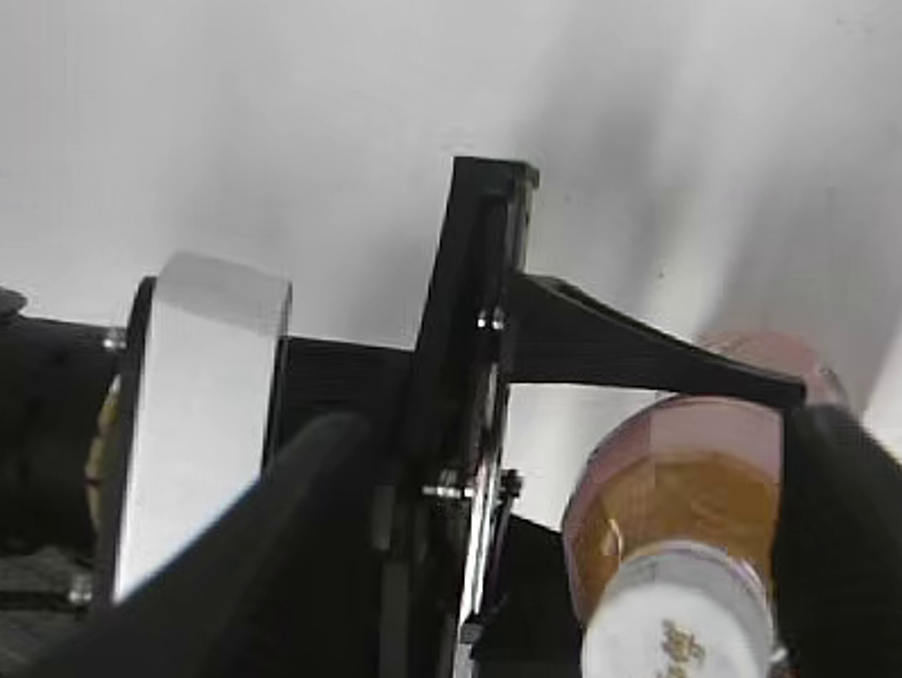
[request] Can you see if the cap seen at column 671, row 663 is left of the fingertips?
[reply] No.
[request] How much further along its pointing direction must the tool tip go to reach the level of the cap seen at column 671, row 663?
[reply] Still 3.3 cm.
